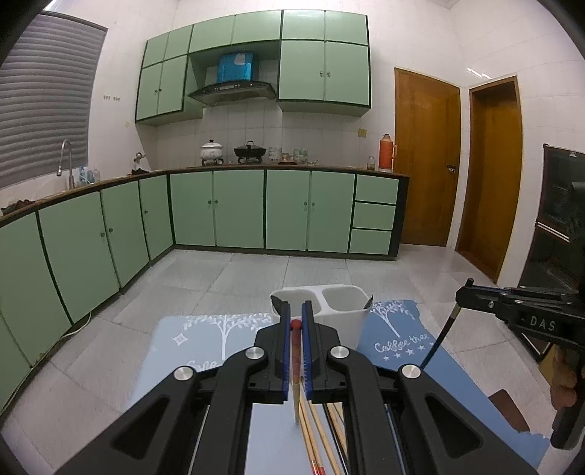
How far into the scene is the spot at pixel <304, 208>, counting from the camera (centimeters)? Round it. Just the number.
188

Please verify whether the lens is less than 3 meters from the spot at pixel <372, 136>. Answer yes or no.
Yes

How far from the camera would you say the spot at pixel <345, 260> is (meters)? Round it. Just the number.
1.96

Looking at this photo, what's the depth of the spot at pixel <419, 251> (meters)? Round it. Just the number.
2.24

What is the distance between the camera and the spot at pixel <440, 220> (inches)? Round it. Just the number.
92

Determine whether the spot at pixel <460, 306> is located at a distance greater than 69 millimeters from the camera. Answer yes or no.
Yes

